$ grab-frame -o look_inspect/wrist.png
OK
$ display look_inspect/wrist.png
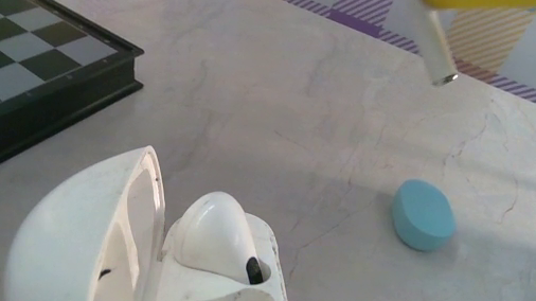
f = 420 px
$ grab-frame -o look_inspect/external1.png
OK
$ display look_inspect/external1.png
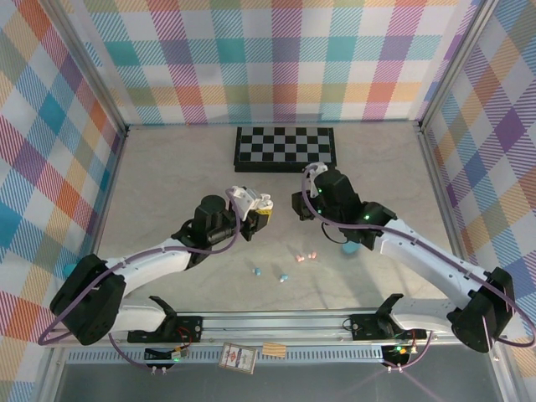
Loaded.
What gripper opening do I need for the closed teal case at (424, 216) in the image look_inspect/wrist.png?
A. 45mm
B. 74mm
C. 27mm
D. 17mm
A. 45mm
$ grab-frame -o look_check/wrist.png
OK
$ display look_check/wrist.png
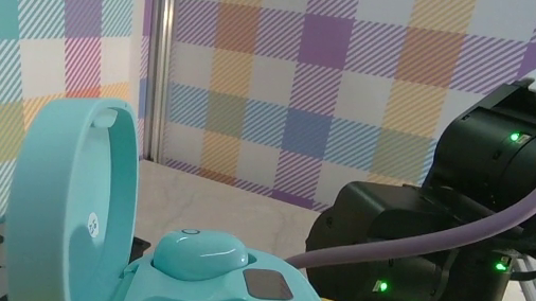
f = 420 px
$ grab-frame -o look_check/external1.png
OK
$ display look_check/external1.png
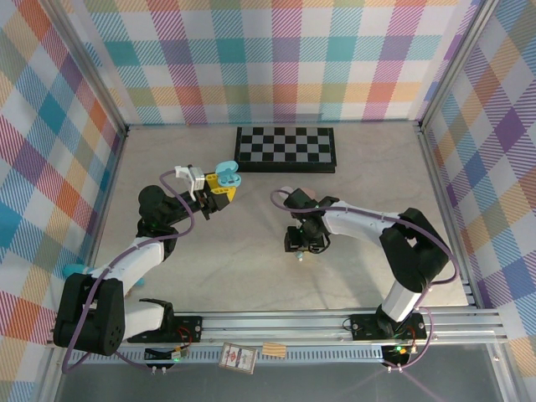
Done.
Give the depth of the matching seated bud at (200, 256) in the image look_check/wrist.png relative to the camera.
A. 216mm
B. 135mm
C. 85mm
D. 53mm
C. 85mm
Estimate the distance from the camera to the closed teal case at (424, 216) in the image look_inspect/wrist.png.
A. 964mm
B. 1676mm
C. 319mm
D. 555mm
C. 319mm
